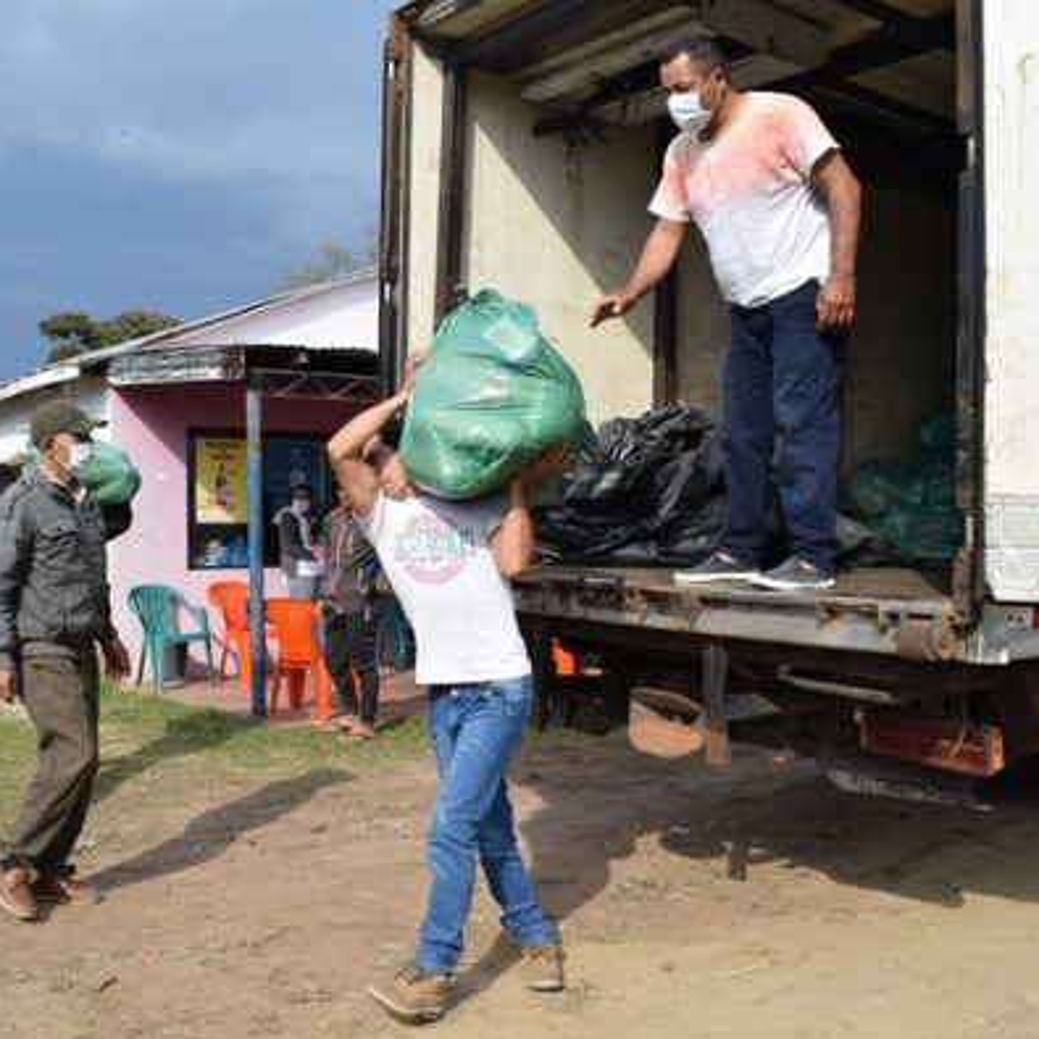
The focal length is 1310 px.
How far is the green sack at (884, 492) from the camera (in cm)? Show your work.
Edge pixels: (845, 488), (923, 488)
Actual size: about 36.6 cm
Size in pixels = 923 - 845 = 78 px
Distance = focal length * actual size / size in pixels = 1310 * 36.6 / 78 = 614.7 cm
